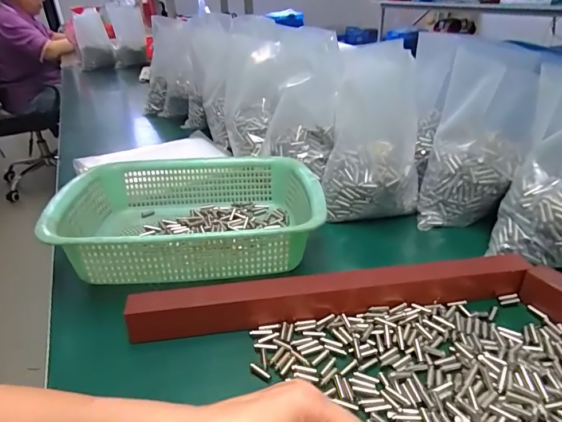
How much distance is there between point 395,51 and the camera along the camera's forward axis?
19.90 inches

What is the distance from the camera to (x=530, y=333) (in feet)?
1.164

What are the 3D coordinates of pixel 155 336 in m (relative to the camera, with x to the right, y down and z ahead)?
(-0.120, 0.120, 0.367)

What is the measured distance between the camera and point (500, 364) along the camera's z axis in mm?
320

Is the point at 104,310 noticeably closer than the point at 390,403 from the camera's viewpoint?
No

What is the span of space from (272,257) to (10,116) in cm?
233.7

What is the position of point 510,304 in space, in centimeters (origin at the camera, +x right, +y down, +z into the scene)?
(23.4, 9.6, 39.3)

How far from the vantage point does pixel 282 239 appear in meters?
0.395

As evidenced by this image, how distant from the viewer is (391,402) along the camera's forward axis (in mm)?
300

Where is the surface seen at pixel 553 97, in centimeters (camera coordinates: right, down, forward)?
(27.8, -11.6, 39.3)

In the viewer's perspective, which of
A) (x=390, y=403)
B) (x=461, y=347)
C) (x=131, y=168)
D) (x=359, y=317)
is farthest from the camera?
(x=131, y=168)

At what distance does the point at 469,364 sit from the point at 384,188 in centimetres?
23.6

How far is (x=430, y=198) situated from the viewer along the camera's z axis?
20.77 inches

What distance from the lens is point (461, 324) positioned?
0.368m

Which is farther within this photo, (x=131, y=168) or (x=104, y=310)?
(x=131, y=168)

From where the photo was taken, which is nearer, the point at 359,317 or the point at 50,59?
the point at 359,317

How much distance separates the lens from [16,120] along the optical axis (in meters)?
2.137

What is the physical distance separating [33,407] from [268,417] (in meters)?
0.156

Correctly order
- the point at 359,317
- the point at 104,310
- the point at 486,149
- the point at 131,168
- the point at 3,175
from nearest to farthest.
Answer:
the point at 359,317
the point at 104,310
the point at 486,149
the point at 131,168
the point at 3,175

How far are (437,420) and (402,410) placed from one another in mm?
25

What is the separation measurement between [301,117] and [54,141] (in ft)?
7.091

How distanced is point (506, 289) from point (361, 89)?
30.4cm

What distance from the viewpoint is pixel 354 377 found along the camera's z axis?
322 mm
